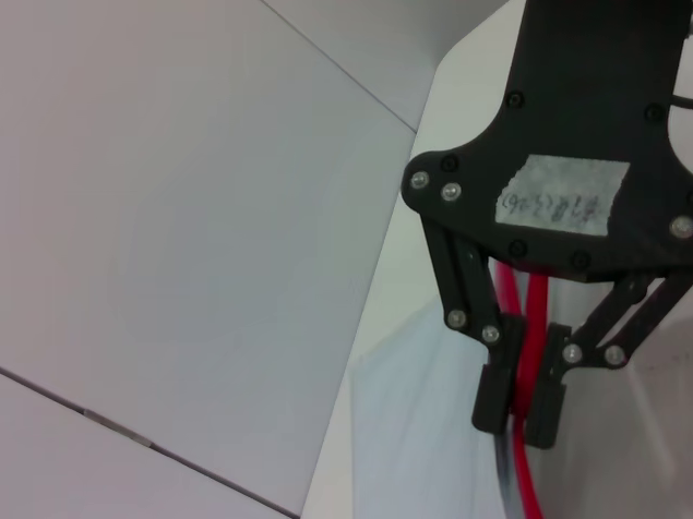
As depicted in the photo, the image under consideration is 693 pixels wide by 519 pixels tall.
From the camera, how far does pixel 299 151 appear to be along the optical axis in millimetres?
630

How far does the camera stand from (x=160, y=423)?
0.450 metres

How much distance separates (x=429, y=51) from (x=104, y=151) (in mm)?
461

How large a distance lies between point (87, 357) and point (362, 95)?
0.416 m

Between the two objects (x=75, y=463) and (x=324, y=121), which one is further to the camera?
(x=324, y=121)

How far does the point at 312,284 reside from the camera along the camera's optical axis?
58.0 centimetres

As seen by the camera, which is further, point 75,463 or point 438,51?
point 438,51

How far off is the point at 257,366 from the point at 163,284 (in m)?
0.096

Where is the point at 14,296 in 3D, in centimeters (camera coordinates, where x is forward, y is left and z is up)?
(42.4, 21.0, -2.3)

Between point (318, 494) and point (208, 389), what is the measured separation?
11.0 cm

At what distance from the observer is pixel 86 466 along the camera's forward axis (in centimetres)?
41.3

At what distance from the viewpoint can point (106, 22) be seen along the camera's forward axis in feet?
1.783

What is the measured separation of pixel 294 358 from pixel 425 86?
1.328ft

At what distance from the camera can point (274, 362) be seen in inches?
20.66

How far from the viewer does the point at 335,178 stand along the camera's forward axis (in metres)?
0.646

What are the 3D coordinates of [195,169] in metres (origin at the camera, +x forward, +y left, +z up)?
(0.546, 0.124, 0.074)

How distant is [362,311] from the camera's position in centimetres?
60.4

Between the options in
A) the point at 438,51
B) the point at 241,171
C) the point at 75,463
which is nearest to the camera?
the point at 75,463

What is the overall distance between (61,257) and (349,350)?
246mm

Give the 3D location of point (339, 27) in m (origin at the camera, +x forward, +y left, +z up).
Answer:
(0.736, 0.007, 0.255)

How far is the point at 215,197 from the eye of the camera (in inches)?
21.61

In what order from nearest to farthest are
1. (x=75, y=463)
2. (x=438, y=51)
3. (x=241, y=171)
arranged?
(x=75, y=463) < (x=241, y=171) < (x=438, y=51)

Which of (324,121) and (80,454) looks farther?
(324,121)
